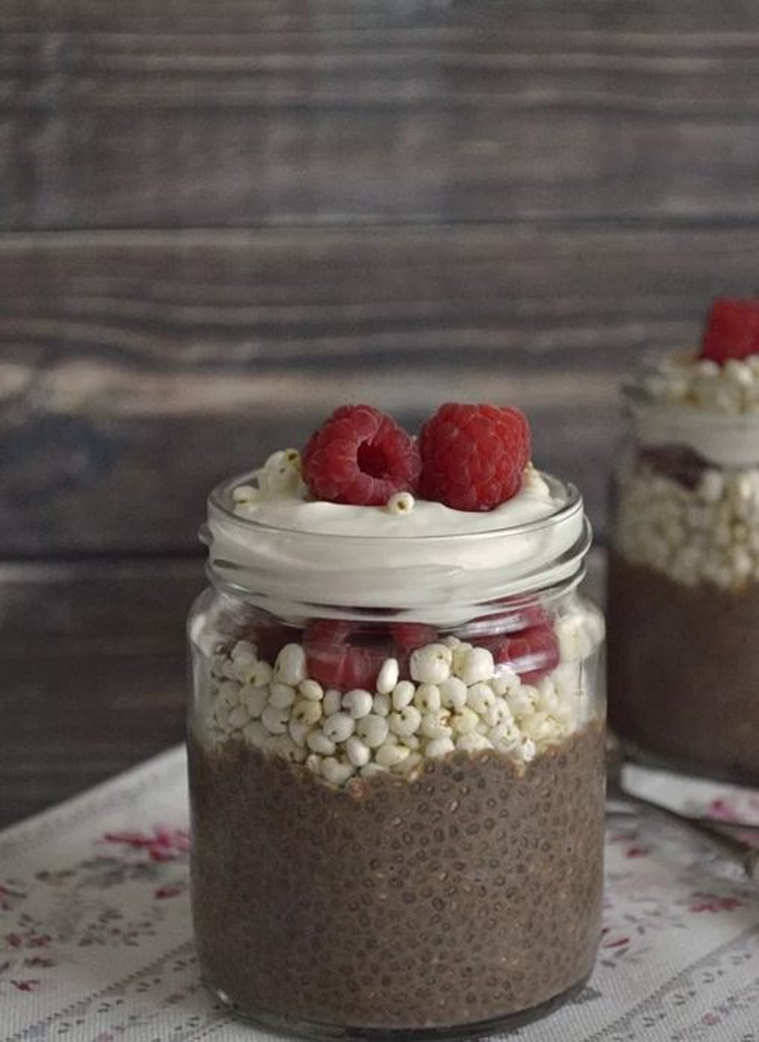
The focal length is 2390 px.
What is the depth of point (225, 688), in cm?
40.1
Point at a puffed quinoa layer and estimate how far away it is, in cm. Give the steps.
Pixel: (399, 706)
Endpoints: (197, 721), (590, 694)
Size in the image = √((590 − 197)² + (721 − 694)²) = 394 px
Actual size ≈ 6.4 cm
Distance = focal length × actual size ÷ size in the image = 2390 × 6.4 ÷ 394 = 38.8 cm
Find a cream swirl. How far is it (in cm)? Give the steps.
Pixel: (395, 551)
Endpoints: (210, 557), (585, 548)
Size in the image = √((585 − 210)² + (557 − 548)²) = 375 px
Actual size ≈ 6.1 cm
Distance = focal length × actual size ÷ size in the image = 2390 × 6.1 ÷ 375 = 38.9 cm
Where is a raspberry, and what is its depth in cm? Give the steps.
Pixel: (360, 457)
Endpoints: (304, 459), (418, 456)
Size in the image = √((418 − 304)² + (459 − 456)²) = 114 px
Actual size ≈ 1.9 cm
Distance = focal length × actual size ÷ size in the image = 2390 × 1.9 ÷ 114 = 39.8 cm
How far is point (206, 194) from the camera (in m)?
0.527
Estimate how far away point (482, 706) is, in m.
0.389
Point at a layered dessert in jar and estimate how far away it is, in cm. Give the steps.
Pixel: (399, 731)
Endpoints: (390, 1035), (404, 432)
Size in the image = √((404 − 390)² + (1035 − 432)²) = 603 px
Actual size ≈ 10.0 cm
Distance = focal length × actual size ÷ size in the image = 2390 × 10.0 ÷ 603 = 39.6 cm
